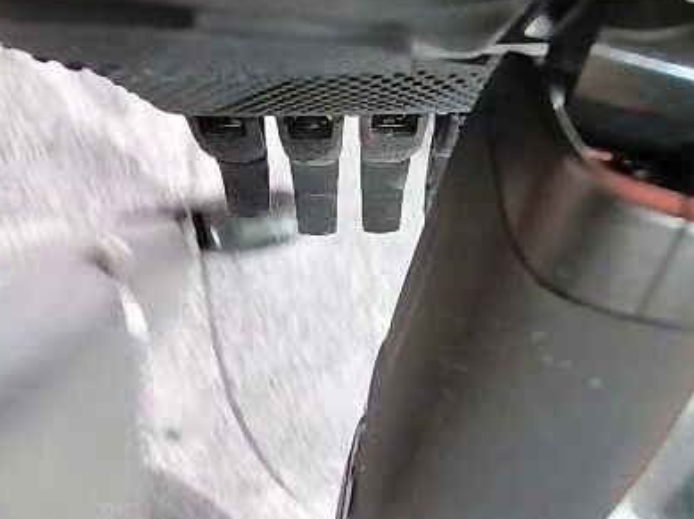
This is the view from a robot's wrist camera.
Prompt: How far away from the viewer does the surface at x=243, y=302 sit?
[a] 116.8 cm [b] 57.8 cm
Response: [b] 57.8 cm

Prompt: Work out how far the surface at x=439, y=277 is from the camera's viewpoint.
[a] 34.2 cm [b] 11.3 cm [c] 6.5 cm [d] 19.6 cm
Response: [c] 6.5 cm

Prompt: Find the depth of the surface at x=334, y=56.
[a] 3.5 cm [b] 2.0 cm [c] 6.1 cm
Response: [c] 6.1 cm

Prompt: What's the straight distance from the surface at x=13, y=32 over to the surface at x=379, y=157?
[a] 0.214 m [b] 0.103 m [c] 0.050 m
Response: [b] 0.103 m

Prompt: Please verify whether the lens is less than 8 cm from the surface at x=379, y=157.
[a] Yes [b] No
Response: [b] No

